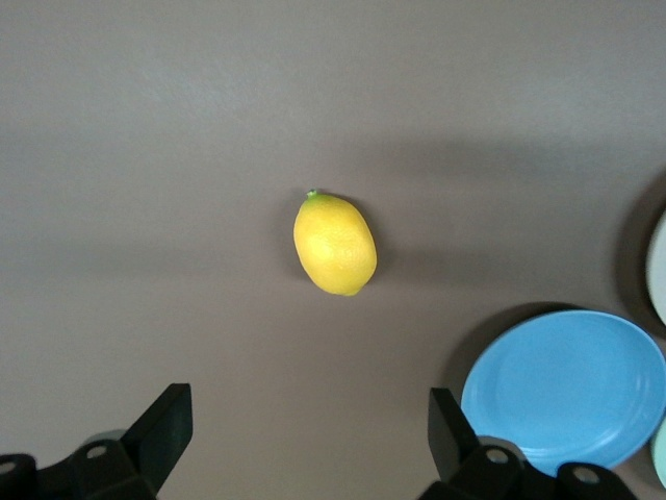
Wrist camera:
how far left right up down to get on the lemon -> Right 9 mm; up 58 mm.
Is the blue plate at (569, 385) on the left or right of the gripper as seen in the photo? -> Right.
How far is it, along the gripper's heading, from the fingertips to the lemon? -> 156 mm.
Depth estimate for the blue plate at (569, 385), please. -> 406 mm.
